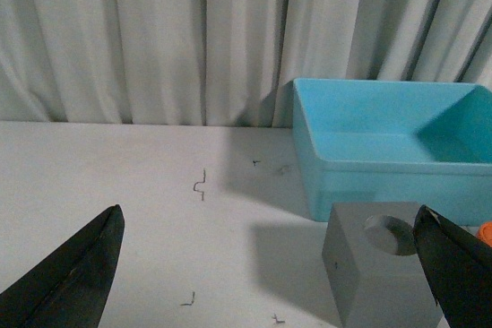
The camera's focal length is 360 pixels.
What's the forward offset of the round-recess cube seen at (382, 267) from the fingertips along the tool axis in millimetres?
about 126 mm
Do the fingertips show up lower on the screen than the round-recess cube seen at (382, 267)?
no
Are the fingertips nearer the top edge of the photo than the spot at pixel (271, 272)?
yes
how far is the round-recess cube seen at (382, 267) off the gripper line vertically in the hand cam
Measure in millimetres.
178 mm down
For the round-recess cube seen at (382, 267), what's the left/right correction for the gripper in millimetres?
121 mm to the right
